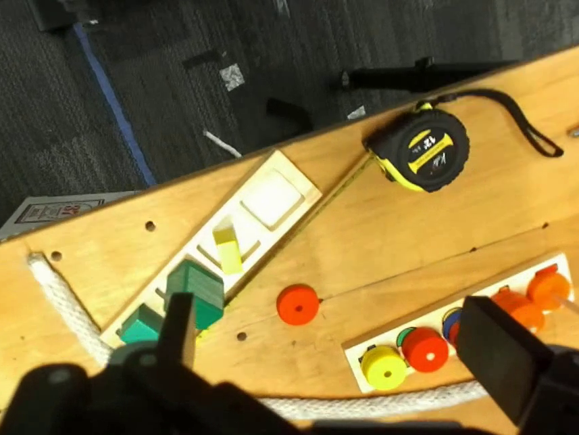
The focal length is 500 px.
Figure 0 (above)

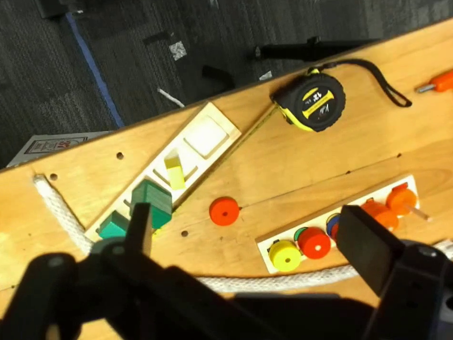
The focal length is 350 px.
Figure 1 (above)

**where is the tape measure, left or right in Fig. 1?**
Right

